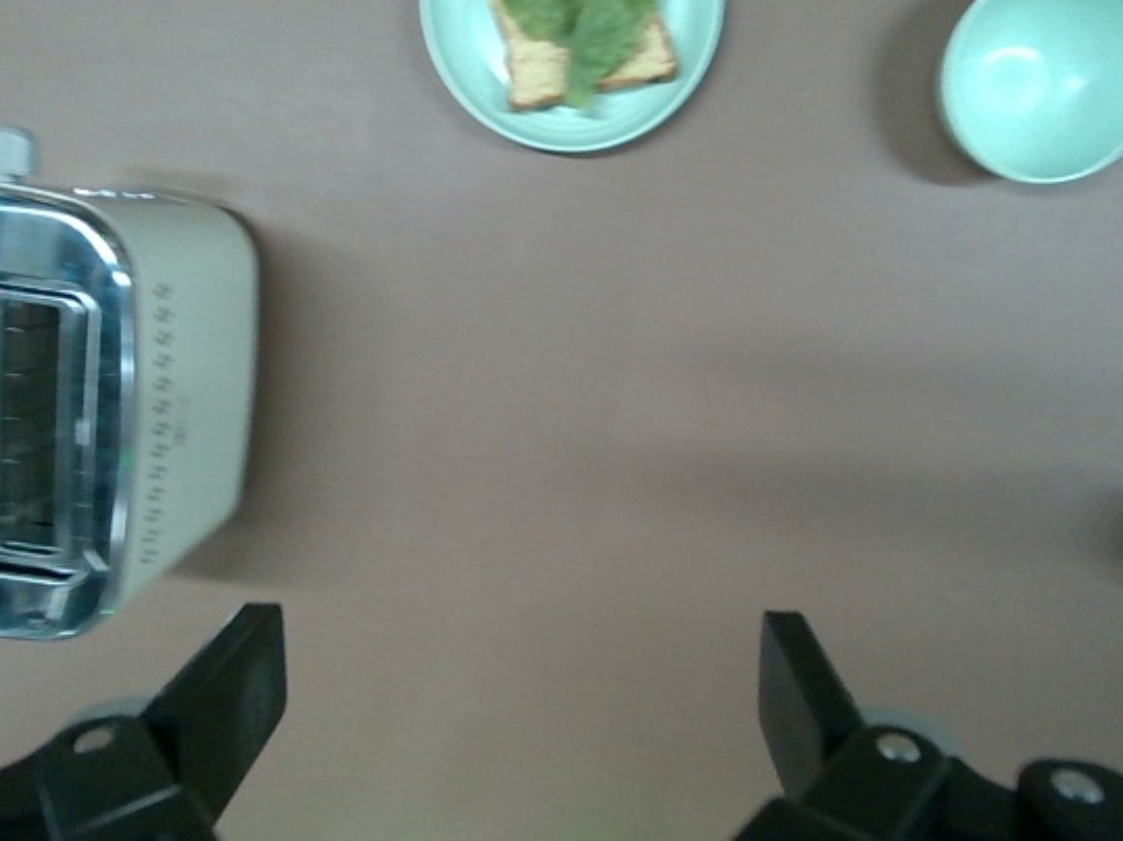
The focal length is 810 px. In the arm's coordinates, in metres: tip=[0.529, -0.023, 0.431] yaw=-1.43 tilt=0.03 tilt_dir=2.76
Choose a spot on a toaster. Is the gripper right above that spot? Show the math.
Toaster: at (101, 303)
Going straight down, the gripper lands at: (571, 363)
Gap right in the picture ≈ -0.240 m
Gap up in the picture ≈ 0.060 m
Picture right, in the arm's axes = (cos(yaw), sin(yaw)) = (cos(-1.43), sin(-1.43)) = (0.140, -0.990)
Picture up, in the arm's axes = (-sin(yaw), cos(yaw)) = (0.990, 0.140)
Move = gap right * picture right + gap up * picture up = -0.240 * (0.140, -0.990) + 0.060 * (0.990, 0.140) = (0.026, 0.246) m
New position = tip + move = (0.529, -0.023) + (0.026, 0.246) = (0.555, 0.223) m
Distance to move = sqrt(0.026^2 + 0.246^2) = 0.247 m
Lined up (within 0.02 m)? 0.247 >= 0.02, so no
